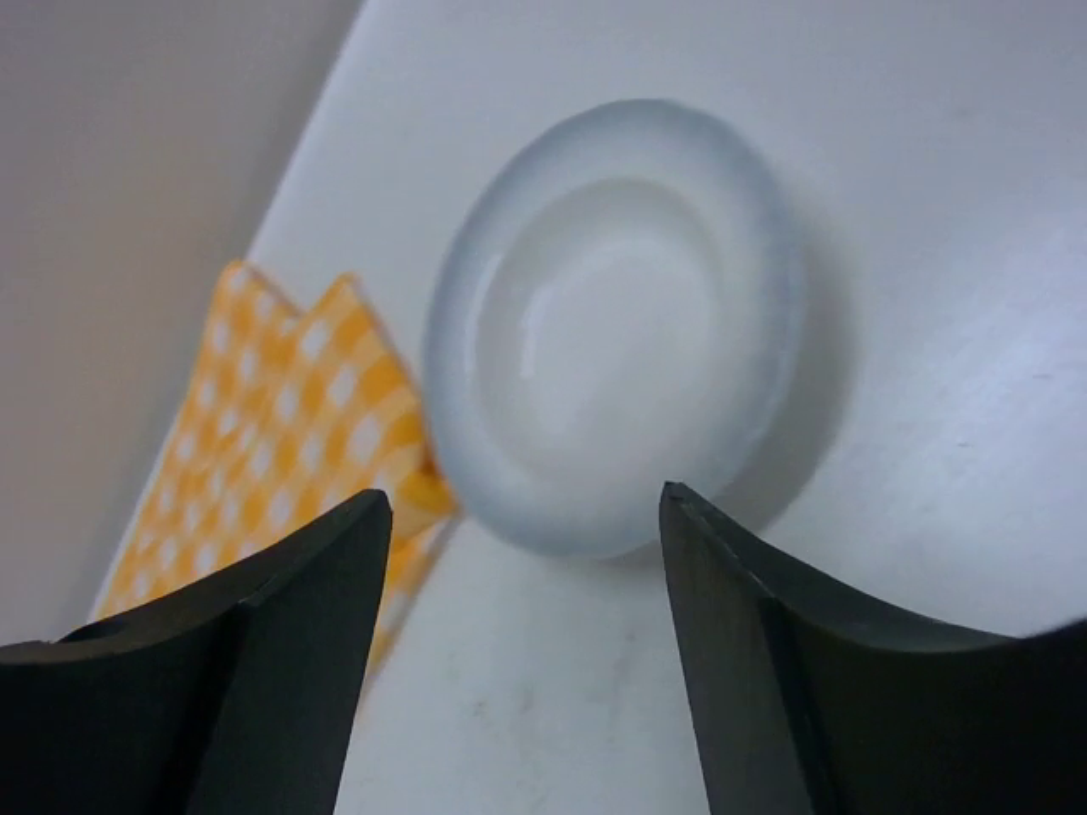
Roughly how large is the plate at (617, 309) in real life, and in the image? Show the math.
Physical span ≈ 18.0 cm
Opposite edges: (540, 550), (687, 109)
Span in the image = √((687 - 540)² + (550 - 109)²) = 465 px
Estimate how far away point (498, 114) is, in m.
0.370
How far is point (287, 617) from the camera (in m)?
0.092
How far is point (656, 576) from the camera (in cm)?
26.2
